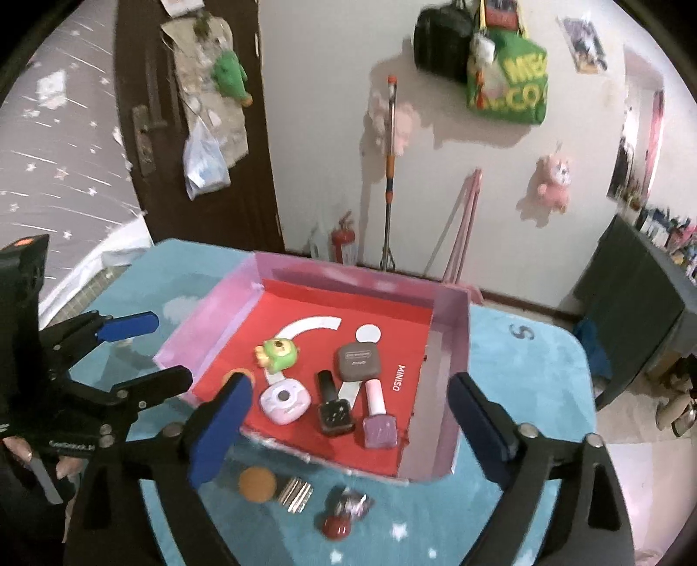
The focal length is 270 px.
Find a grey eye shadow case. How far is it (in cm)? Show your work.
Pixel: (360, 359)
Edge pixels: (335, 363), (380, 361)
Size in the image = √((380 − 335)² + (363 − 361)²) = 45 px
Real size ≈ 5.1 cm
Distance = focal length × real size / size in the image = 270 × 5.1 / 45 = 30.6 cm
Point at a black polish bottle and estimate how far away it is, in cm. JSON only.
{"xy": [333, 405], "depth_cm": 25.8}
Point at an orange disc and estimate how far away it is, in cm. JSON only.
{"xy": [257, 483], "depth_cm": 19.9}
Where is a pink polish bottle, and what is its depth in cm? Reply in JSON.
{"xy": [379, 418], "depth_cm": 24.5}
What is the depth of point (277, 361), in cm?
29.0
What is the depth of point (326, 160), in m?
1.197
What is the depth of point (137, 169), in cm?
59.7
